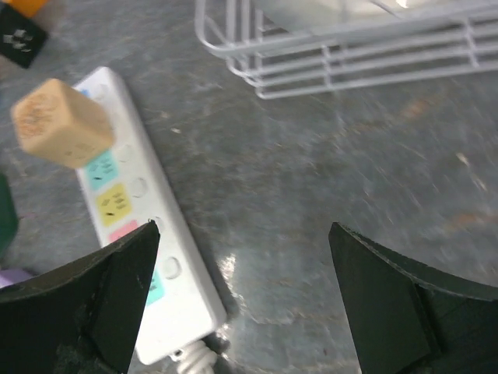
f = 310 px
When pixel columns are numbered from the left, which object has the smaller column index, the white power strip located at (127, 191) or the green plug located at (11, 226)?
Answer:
The green plug
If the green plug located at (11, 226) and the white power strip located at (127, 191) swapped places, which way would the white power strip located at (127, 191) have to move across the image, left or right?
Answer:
Left
